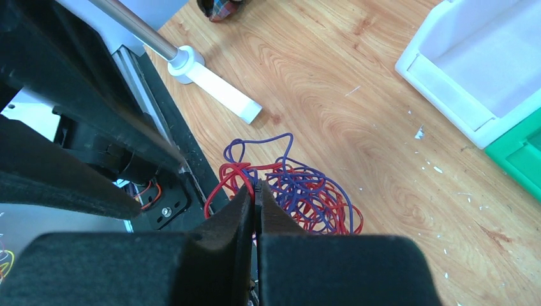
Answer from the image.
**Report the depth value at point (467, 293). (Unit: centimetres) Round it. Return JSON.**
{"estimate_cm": 24}

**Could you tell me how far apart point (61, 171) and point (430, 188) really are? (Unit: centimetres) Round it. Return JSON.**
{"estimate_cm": 30}

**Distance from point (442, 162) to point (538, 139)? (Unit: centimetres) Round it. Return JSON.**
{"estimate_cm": 7}

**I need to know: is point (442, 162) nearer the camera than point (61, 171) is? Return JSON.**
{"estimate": false}

